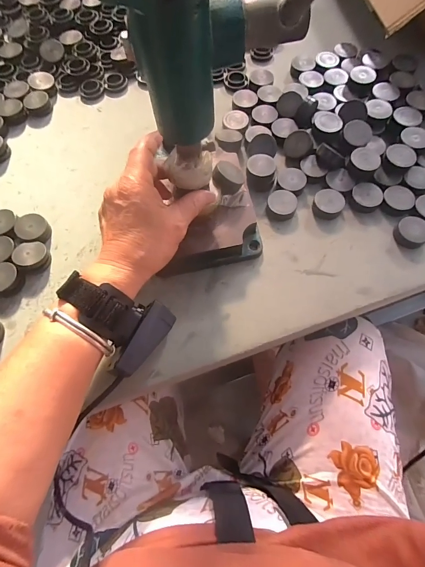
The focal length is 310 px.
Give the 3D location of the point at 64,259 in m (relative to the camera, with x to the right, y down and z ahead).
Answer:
(-0.161, -0.026, 0.340)

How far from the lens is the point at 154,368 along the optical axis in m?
0.296

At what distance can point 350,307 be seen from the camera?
1.023 ft

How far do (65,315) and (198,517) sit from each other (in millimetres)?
214

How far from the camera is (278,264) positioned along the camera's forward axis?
33.0 centimetres

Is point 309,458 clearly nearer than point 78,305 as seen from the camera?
No

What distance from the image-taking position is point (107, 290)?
23.5cm

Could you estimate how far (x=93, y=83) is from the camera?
0.436 metres

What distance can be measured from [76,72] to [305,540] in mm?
590

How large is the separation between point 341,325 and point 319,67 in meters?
0.359

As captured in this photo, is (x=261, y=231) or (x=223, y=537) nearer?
(x=223, y=537)

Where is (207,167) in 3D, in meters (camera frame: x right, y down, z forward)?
(-0.005, -0.103, 0.276)

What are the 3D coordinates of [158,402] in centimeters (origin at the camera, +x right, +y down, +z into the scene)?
(-7.0, 15.2, 40.1)

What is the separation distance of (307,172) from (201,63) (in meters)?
0.205

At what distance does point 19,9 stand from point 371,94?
1.827 feet

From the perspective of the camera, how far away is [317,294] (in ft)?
1.046

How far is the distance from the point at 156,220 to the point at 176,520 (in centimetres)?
26.4

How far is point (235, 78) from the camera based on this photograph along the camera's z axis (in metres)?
0.435

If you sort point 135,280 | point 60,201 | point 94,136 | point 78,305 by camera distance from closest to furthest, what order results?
point 78,305 → point 135,280 → point 60,201 → point 94,136

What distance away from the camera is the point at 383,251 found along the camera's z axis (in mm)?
336

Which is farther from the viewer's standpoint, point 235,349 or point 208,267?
point 208,267

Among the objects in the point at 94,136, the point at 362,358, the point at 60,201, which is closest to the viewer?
the point at 362,358

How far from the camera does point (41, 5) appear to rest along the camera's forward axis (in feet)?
1.584
